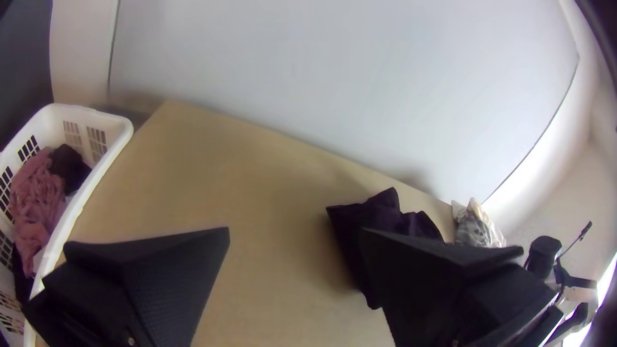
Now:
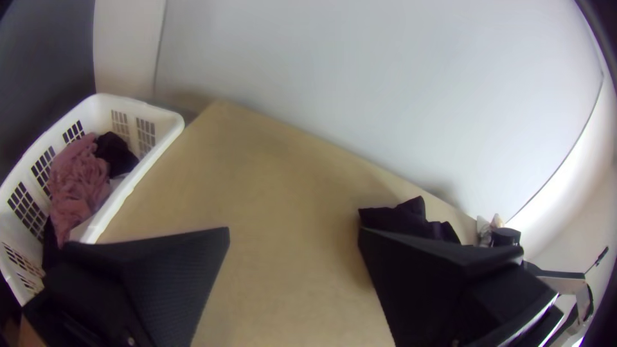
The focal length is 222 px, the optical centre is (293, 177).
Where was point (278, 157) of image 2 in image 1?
[235, 156]
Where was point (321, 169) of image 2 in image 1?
[283, 166]
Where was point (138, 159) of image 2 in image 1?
[91, 170]
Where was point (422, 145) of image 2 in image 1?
[389, 133]
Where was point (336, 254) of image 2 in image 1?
[306, 258]
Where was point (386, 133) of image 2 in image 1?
[350, 122]
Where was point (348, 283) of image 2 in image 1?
[323, 289]
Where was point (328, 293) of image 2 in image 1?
[303, 303]
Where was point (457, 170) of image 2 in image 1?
[427, 156]
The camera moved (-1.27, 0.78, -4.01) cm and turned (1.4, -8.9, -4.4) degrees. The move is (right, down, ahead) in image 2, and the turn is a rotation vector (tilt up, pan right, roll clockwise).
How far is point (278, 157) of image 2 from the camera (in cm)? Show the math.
In image 1: (235, 156)
Lens distortion: small
Without the rotation = (235, 156) rotated by (-1.4, 8.9, 4.4) degrees = (272, 159)
Disparity in x = 272 - 278 = -6 px, too small to triangulate
Estimated depth ≈ 51.6 cm
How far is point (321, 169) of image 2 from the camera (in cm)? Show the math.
In image 1: (283, 166)
Lens distortion: small
Without the rotation = (283, 166) rotated by (-1.4, 8.9, 4.4) degrees = (318, 172)
Disparity in x = 318 - 321 = -3 px, too small to triangulate
Estimated depth ≈ 54.0 cm
